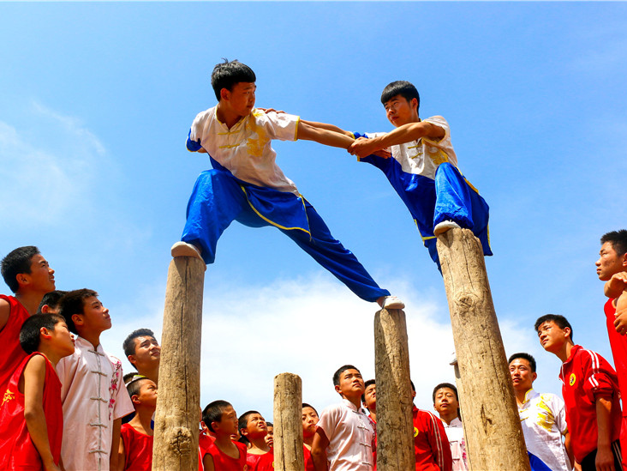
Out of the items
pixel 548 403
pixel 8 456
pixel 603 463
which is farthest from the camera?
pixel 548 403

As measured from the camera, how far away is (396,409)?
6126mm

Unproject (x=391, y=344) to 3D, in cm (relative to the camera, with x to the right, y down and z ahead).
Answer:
(81, 113, 640)

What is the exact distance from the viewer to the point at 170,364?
5.08 meters

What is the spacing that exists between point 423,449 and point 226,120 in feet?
14.7

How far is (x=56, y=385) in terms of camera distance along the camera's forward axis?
193 inches

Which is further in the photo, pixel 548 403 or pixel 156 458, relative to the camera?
pixel 548 403

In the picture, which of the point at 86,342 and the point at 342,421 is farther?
the point at 342,421

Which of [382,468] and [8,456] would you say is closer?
[8,456]

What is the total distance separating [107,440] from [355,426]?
132 inches

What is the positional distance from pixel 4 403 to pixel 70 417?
51 centimetres

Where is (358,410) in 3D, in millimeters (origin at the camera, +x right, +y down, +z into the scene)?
(575, 2230, 7891)

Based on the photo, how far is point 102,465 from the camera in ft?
16.4

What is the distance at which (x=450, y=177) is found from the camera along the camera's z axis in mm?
5904

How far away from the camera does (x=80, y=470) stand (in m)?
4.88

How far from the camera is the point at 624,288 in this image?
5.23 metres

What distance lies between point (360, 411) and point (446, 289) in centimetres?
329

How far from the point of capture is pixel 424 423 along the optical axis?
755cm

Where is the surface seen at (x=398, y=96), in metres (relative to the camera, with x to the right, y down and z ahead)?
(0.93, -1.52, 6.76)

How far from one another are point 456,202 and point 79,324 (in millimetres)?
3633

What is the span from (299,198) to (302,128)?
771mm

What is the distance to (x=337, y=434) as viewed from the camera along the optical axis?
7.56 meters

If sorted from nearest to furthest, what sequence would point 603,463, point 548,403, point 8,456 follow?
point 8,456, point 603,463, point 548,403
